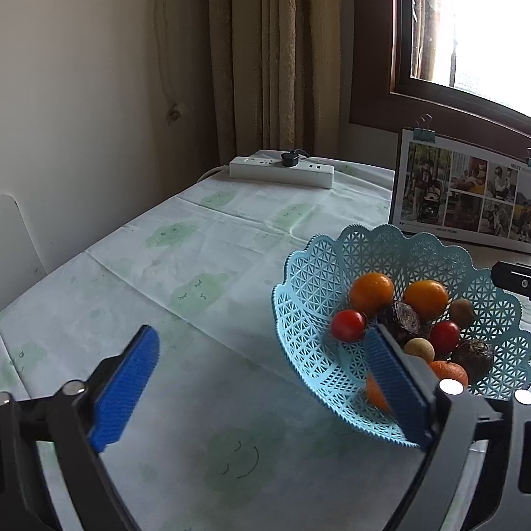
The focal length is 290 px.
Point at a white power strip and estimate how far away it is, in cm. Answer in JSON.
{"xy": [258, 169], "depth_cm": 49.6}
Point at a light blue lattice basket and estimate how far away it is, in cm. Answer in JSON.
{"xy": [321, 272], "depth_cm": 25.0}
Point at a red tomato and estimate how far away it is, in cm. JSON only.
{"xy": [347, 328], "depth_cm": 21.1}
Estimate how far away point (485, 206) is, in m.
0.322
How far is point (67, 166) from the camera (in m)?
0.511
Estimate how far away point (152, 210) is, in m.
0.416
